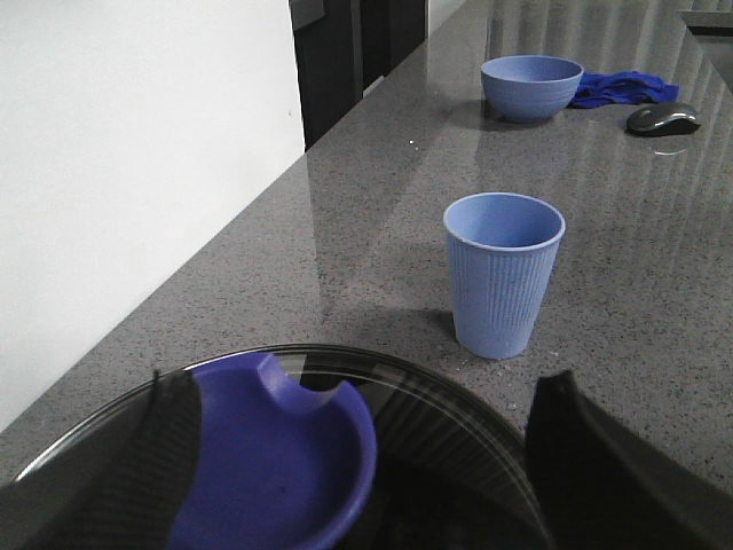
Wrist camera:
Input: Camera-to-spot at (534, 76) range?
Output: 905 mm.
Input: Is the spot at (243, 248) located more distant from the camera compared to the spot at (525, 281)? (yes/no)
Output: Yes.
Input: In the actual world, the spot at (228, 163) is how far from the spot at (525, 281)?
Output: 362 mm.
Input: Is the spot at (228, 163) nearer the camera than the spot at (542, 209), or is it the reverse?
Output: The spot at (542, 209).
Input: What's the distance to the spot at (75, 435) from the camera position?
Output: 170 mm.
